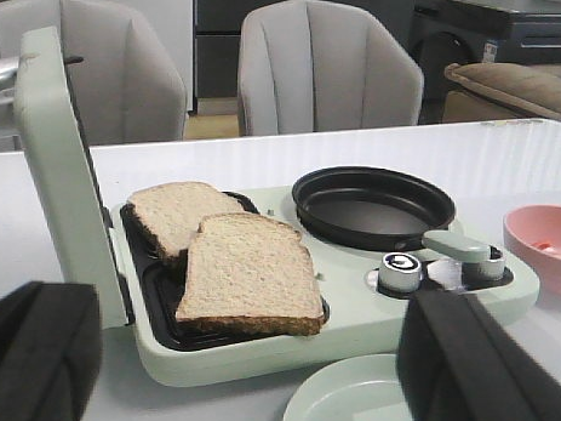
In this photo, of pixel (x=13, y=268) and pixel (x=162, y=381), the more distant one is pixel (x=13, y=268).
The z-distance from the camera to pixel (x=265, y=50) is 138.2 cm.
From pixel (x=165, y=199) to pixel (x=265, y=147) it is 39.2 cm.
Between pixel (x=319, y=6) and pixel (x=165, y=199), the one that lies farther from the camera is pixel (x=319, y=6).
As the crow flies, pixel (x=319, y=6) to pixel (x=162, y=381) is 123.9 cm.
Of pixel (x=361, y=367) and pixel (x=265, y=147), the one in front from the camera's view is pixel (x=361, y=367).
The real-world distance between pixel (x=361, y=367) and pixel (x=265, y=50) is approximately 104.2 cm.
